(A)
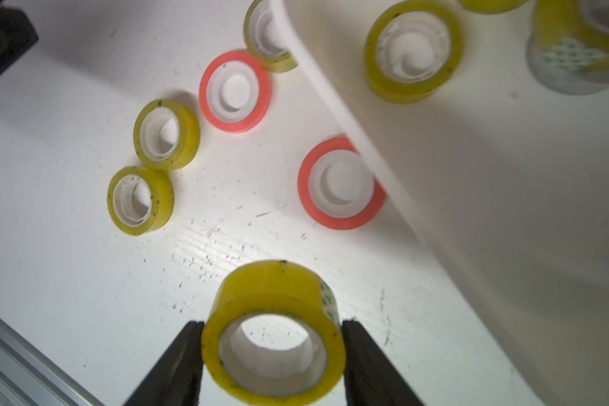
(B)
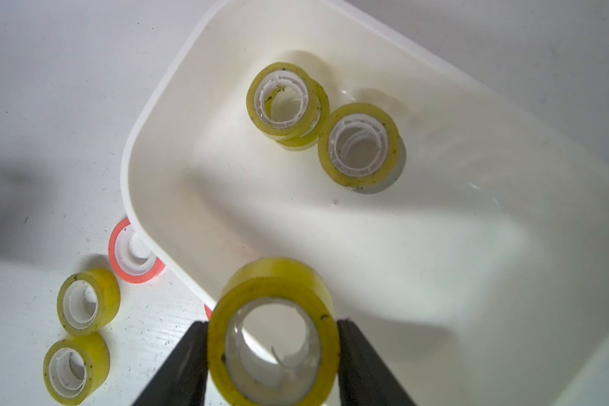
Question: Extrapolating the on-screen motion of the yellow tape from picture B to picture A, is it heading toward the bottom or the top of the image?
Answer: the top

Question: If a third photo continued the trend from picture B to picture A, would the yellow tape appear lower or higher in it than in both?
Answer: higher

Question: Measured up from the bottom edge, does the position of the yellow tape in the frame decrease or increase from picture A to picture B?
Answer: decrease

